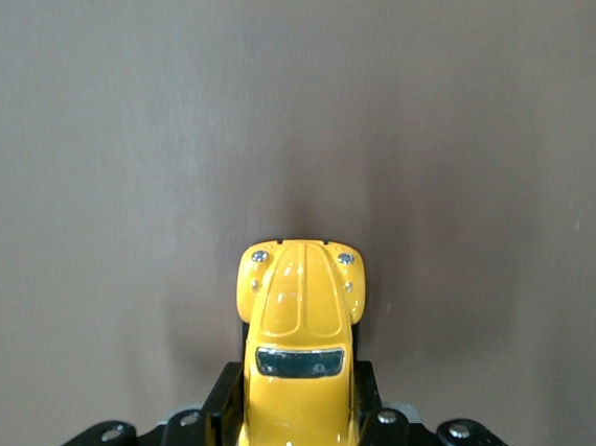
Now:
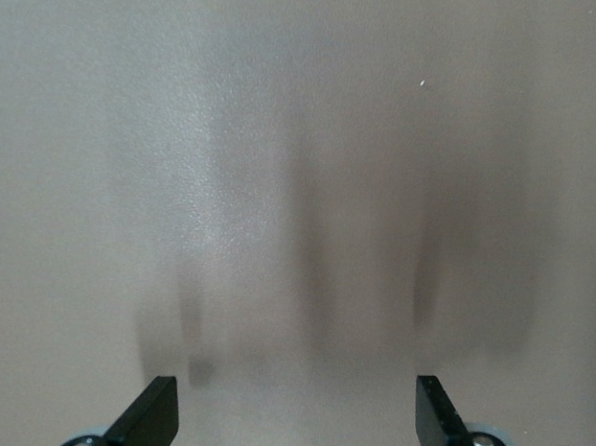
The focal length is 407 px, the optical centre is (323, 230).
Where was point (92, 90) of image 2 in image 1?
[87, 315]
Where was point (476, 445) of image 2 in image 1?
on the gripper
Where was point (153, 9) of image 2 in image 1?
[146, 248]
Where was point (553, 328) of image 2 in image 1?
out of view
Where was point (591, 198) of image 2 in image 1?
[537, 405]
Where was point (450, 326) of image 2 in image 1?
out of view
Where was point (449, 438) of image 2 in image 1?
on the gripper
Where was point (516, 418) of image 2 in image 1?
out of view
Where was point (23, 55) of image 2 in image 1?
[25, 286]
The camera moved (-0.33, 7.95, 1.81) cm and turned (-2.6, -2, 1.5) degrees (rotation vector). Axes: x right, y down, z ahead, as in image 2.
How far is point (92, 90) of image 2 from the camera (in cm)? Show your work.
Match in image 1: (87, 315)
Lens distortion: small
Corrected for the turn = (87, 315) rotated by (2.6, 2, -1.5) degrees = (110, 300)
Shift in y = 300 - 90 = 210 px
Pixels from centre = 300 - 230 = 70 px
Depth = (focal length × move down - pixels from centre × move ahead) / shift = (407 × 7.95 - 70 × 1.81) / 210 = (3235.65 - 126.7) / 210 = 3108.95 / 210 = 14.8 cm
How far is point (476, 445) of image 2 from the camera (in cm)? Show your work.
Match in image 1: it moves with the camera, so can't triangulate
Depth ≈ 10.3 cm
